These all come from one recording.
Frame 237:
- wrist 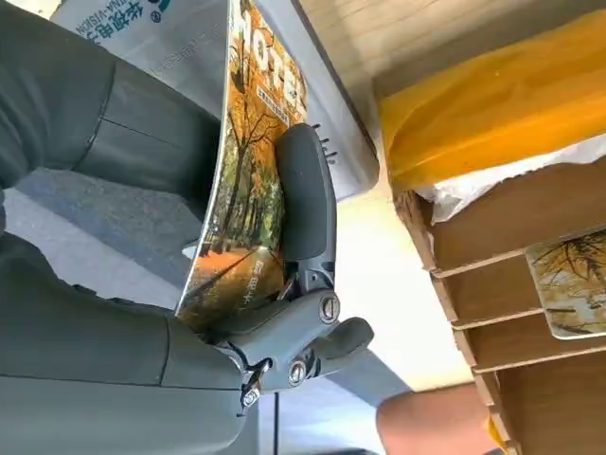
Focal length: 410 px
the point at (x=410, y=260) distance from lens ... 11.2 inches.
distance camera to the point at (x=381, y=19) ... 6.3 inches.
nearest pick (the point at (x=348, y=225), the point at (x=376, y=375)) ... The point at (x=348, y=225).
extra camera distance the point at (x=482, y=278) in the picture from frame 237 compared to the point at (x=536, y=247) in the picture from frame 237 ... 1.0 inches.
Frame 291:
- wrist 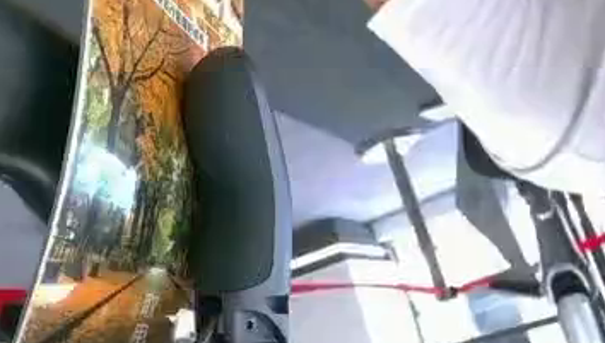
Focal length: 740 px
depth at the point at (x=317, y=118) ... 137.9 inches.
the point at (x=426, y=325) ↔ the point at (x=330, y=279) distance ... 43.2 inches.
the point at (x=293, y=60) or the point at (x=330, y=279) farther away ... The point at (x=330, y=279).
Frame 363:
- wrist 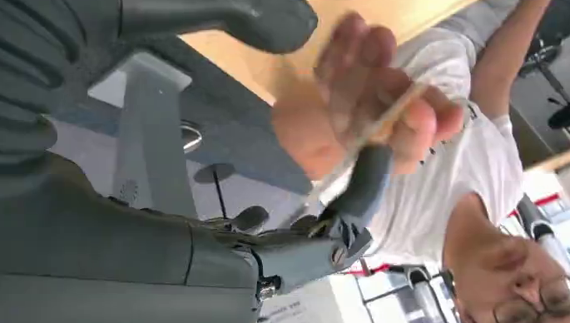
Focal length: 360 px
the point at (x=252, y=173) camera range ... 109.3 inches.
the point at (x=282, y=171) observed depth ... 116.2 inches.
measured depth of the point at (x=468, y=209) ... 26.5 inches.
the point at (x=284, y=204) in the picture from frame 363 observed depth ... 150.8 inches.
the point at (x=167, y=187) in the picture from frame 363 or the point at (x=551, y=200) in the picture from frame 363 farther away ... The point at (x=551, y=200) in the picture from frame 363.
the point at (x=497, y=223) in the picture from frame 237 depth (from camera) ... 5.8 inches.
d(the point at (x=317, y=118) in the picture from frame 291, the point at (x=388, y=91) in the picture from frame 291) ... 13.5 inches.
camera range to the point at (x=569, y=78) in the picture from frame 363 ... 90.0 inches.
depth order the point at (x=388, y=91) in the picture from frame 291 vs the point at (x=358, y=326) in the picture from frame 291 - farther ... The point at (x=358, y=326) in the picture from frame 291.
